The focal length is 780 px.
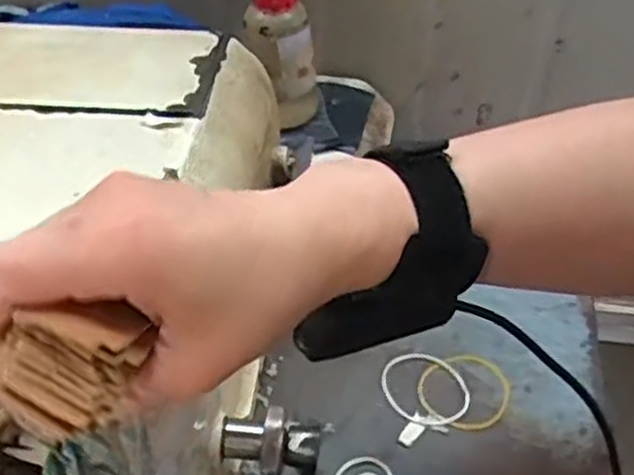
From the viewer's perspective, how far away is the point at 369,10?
683 millimetres

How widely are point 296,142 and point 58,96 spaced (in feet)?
0.77

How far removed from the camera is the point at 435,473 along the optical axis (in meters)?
0.42

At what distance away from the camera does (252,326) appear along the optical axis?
260 mm

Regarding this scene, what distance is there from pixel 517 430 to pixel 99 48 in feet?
1.13

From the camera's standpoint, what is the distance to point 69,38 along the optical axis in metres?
0.51

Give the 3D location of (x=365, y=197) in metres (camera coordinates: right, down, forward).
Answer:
(0.017, -0.015, 0.282)

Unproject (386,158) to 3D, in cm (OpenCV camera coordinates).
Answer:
(2.7, -3.0, 29.8)

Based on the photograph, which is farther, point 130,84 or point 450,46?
point 450,46

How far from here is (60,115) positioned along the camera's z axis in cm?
43.5

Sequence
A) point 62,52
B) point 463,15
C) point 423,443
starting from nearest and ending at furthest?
point 423,443 → point 62,52 → point 463,15

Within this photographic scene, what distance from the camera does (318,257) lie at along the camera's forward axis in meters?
0.27

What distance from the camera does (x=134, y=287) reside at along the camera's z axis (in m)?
0.24

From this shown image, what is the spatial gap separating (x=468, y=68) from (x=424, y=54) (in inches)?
1.66

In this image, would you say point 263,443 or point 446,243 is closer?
point 446,243

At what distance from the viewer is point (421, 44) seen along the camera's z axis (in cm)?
69.4

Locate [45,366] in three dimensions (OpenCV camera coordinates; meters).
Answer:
(-0.081, 0.039, 0.231)

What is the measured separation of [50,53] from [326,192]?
286 mm

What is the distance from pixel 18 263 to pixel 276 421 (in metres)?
0.18

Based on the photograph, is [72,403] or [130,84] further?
[130,84]

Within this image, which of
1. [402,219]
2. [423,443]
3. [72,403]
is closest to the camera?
[72,403]

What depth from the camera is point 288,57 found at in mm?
620

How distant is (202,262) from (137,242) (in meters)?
0.02
